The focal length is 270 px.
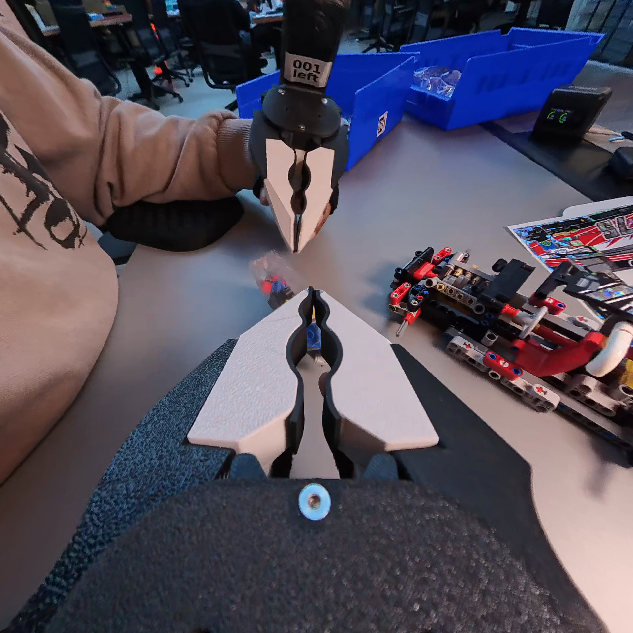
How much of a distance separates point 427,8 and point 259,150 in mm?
3623

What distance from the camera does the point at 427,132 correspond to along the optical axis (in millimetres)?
512

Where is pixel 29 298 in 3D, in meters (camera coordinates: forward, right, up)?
(0.196, -0.212, 0.013)

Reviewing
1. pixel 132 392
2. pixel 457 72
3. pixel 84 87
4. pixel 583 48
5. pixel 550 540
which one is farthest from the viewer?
pixel 457 72

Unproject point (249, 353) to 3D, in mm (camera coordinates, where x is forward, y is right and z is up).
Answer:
(90, -23, -13)

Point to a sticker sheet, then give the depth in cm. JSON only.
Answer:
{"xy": [582, 236], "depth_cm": 28.1}

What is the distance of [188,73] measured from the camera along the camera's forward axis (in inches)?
167.90

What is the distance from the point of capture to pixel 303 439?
180mm

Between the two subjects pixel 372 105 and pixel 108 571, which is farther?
pixel 372 105

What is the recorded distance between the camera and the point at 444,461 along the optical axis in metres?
0.06

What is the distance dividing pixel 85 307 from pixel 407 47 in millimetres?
741

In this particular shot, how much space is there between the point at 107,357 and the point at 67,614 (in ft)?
0.81

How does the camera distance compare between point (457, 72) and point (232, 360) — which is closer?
point (232, 360)

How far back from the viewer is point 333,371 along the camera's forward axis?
0.09 metres

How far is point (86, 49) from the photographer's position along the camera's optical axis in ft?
7.92

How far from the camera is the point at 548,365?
0.17 meters

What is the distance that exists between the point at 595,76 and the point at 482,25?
1442 mm

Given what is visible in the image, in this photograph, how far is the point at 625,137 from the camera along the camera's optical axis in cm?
35.6
